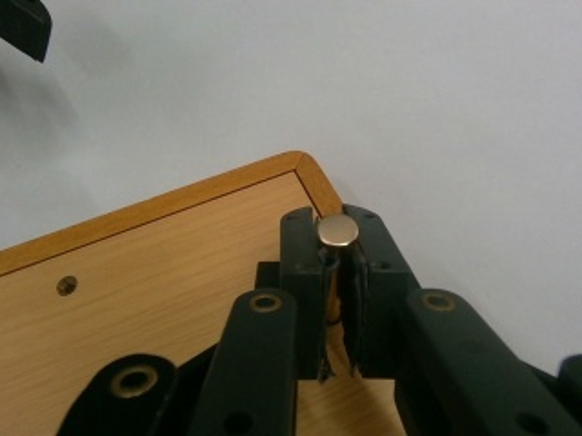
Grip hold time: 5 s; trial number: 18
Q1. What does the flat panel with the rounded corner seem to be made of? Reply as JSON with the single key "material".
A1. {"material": "wood"}

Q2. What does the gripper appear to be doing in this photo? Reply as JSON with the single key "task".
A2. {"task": "holding a small round-headed metal peg over a wooden board"}

Q3. What's the depth to the board at (119, 318)? (in inches)
A3. 3.5 inches

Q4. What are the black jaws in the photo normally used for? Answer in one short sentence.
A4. They are used for gripping and holding objects.

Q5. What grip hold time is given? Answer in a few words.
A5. 5 s

